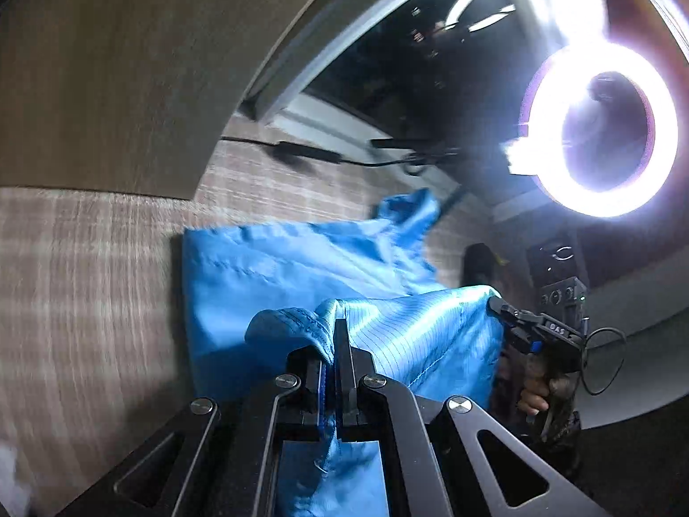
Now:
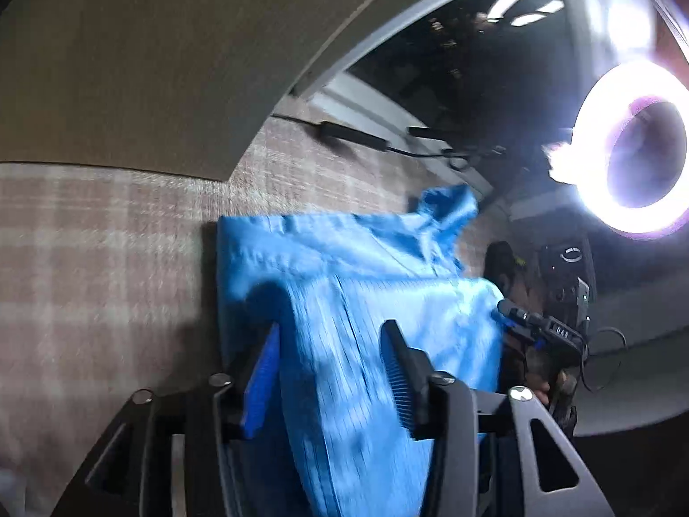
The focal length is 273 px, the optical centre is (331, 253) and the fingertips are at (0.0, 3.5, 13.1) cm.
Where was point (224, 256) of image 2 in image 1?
[188, 262]
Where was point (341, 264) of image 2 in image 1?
[296, 266]
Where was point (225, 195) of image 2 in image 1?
[191, 211]
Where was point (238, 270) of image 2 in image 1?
[199, 272]
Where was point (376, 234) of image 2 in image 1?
[333, 240]
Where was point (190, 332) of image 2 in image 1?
[161, 326]
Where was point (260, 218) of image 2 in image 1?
[220, 229]
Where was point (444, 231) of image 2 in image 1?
[404, 235]
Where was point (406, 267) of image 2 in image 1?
[366, 271]
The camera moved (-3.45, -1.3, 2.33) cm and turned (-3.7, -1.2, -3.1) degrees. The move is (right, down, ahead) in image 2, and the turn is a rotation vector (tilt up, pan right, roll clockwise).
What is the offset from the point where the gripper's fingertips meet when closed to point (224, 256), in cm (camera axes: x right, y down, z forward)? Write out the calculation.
Same point in image 1: (188, 262)
Lens distortion: too large to triangulate
Depth ≈ 14.7 cm
Right of the camera ≈ -6.1 cm
Down from the camera ≈ 0.2 cm
From the fingertips = (right, down, depth) - fingertips = (-6.1, 0.2, 14.7) - (0.0, 3.5, 13.1) = (-6.1, -3.3, 1.6) cm
Between the fingers? no
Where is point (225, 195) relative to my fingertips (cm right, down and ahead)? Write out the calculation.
Same point in image 1: (191, 211)
Lens distortion: too large to triangulate
Depth ≈ 17.9 cm
Right of the camera ≈ -7.5 cm
Down from the camera ≈ -4.1 cm
From the fingertips = (right, down, depth) - fingertips = (-7.5, -4.1, 17.9) - (0.0, 3.5, 13.1) = (-7.5, -7.6, 4.8) cm
Between the fingers? no
